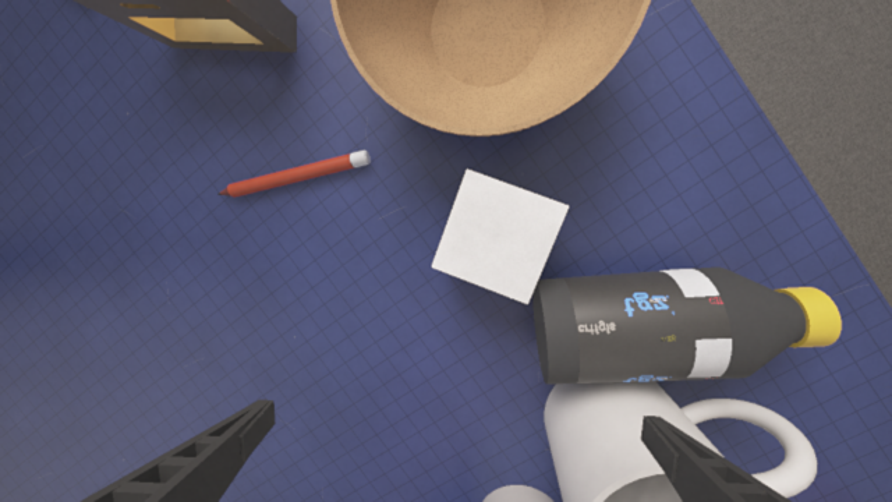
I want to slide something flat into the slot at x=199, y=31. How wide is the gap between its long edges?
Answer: 2.9 cm.
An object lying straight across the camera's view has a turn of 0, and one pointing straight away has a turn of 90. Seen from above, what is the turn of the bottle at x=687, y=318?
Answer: 6°.
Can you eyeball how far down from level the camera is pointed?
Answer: 79°.
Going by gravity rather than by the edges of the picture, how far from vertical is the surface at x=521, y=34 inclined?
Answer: 90°.
